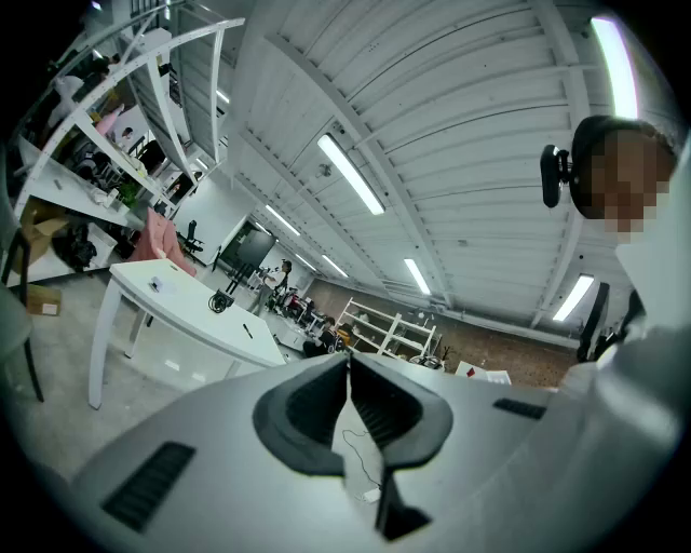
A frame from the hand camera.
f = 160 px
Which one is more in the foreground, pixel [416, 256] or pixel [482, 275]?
Looks like pixel [482, 275].

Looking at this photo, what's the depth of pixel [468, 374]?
It's roughly 2.31 m from the lens.

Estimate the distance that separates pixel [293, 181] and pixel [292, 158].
They're about 0.50 m apart.

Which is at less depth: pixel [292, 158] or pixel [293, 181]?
Pixel [292, 158] is closer.

